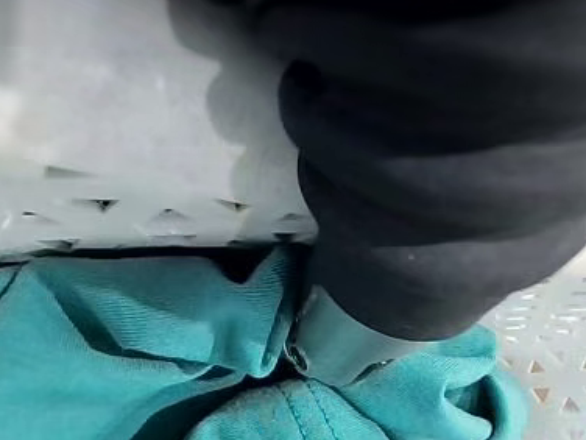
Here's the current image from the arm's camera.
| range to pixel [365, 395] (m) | 0.109 |
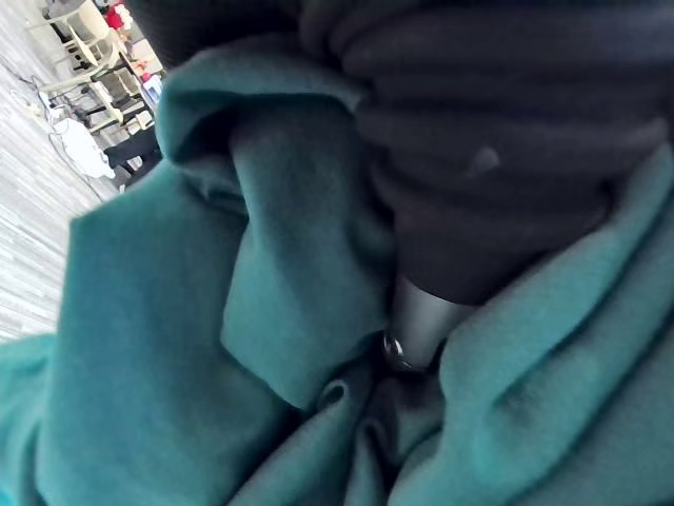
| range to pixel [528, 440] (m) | 0.060 |
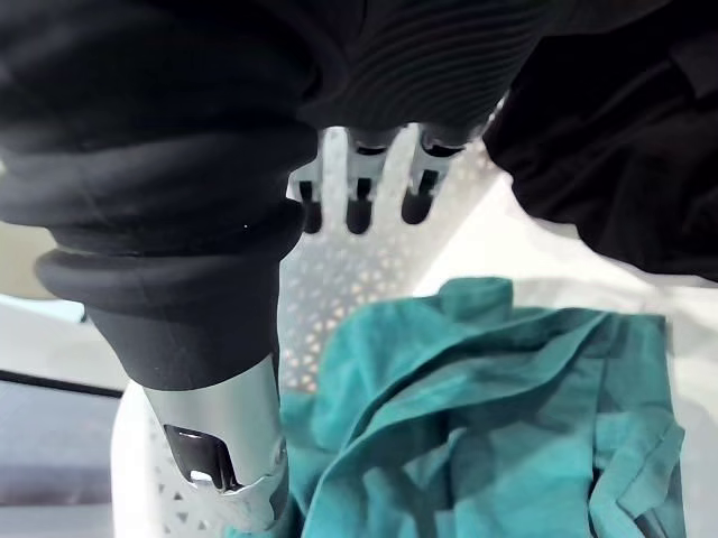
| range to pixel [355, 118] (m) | 0.077 |
